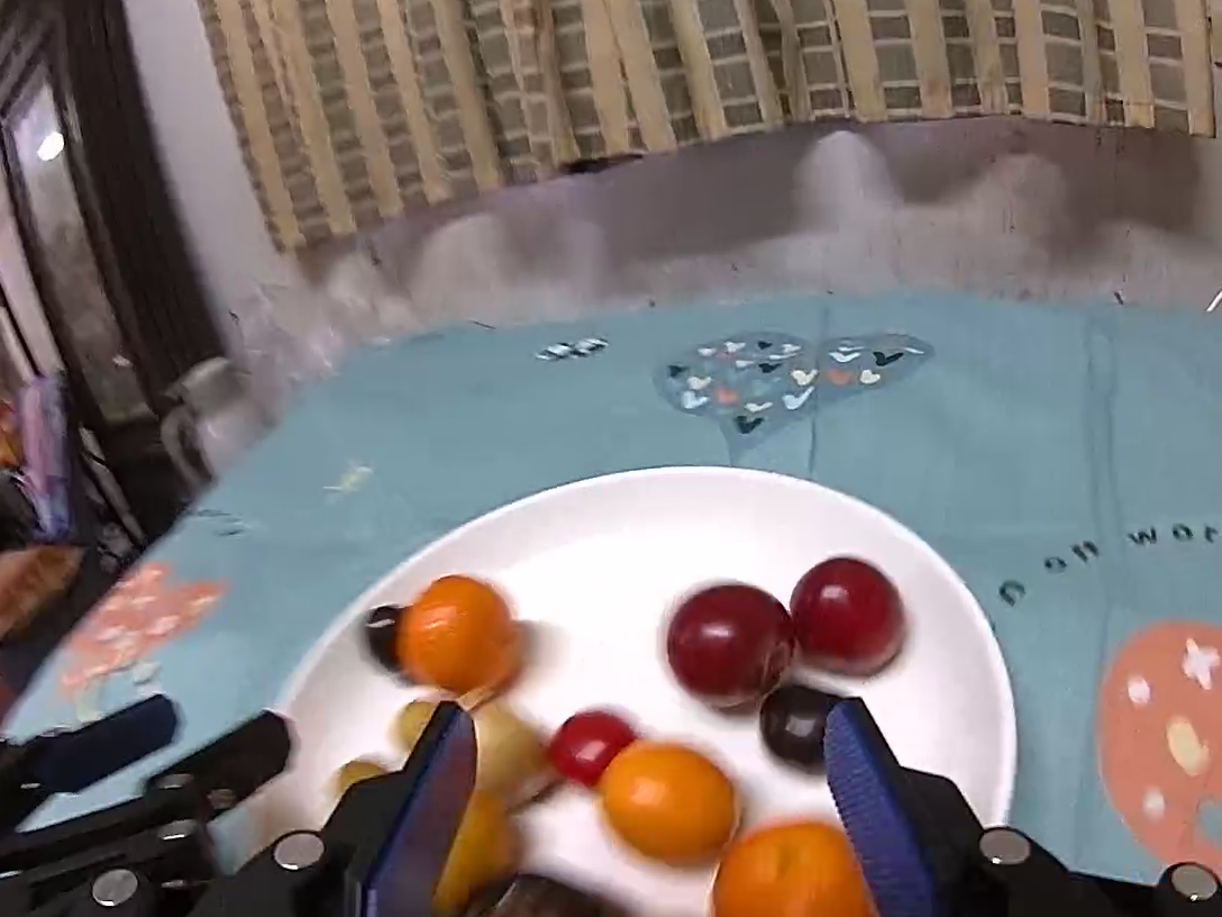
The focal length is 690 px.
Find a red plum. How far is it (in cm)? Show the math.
Pixel: (784, 636)
Edge pixels: (693, 695), (763, 590)
Size in the image = √((763 − 693)² + (695 − 590)²) = 126 px
Physical size ≈ 3.8 cm
Distance = focal length × physical size / size in the image = 690 × 3.8 / 126 = 20.8 cm
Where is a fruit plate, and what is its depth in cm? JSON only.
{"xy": [554, 546], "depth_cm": 30.2}
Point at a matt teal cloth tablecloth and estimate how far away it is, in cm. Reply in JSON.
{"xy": [1172, 434], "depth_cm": 27.2}
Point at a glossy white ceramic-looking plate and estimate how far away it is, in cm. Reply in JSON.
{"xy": [936, 580], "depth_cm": 21.8}
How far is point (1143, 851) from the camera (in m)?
0.148
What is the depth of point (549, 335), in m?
0.553
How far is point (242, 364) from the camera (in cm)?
90.7
